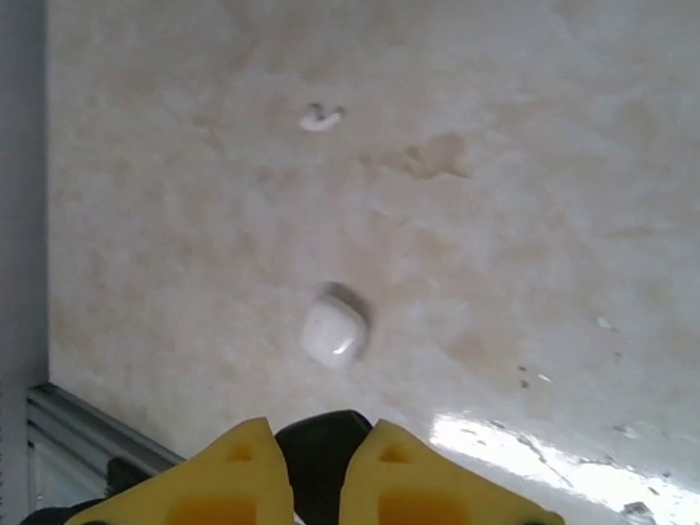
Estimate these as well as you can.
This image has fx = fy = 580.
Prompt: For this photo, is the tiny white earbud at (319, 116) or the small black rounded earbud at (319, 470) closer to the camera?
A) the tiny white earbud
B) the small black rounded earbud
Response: B

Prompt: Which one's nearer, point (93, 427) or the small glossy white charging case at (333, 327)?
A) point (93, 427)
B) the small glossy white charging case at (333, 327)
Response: B

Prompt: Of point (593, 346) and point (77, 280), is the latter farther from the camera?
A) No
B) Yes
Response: B

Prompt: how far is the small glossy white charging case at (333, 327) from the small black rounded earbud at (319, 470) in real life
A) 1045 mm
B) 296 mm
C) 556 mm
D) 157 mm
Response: B

